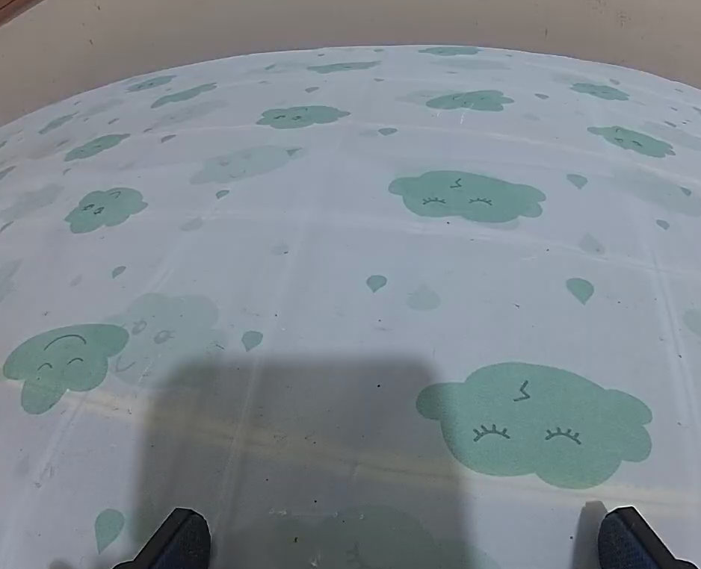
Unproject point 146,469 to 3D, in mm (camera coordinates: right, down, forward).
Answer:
(-63, 52, 121)

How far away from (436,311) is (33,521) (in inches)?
6.11

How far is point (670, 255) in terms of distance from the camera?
0.17 meters

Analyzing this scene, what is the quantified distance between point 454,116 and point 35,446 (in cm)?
29.3

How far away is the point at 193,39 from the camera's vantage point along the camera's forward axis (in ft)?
2.22

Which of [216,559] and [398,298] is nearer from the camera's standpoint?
[216,559]

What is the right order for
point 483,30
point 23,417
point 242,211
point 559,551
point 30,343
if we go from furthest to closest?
point 483,30 → point 242,211 → point 30,343 → point 23,417 → point 559,551

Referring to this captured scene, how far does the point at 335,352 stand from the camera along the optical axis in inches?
5.76

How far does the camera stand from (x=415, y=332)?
14.9 cm

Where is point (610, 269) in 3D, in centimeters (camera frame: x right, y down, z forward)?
(10.5, -1.0, 16.7)

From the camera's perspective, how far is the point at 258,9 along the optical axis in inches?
24.85

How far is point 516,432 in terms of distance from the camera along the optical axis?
11.8cm

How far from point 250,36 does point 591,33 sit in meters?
0.51

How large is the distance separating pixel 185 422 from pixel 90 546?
0.05m

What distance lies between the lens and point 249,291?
0.17 meters

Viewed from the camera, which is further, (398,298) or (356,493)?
(398,298)

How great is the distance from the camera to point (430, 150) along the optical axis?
25.0cm

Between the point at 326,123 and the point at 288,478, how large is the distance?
237 mm

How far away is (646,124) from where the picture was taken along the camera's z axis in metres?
0.30

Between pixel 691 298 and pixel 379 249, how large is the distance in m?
0.13

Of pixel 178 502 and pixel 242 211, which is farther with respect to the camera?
pixel 242 211

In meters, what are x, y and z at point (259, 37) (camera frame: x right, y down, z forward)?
(-0.154, -0.406, 0.662)

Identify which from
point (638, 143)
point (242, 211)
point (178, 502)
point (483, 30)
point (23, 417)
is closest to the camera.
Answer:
point (178, 502)
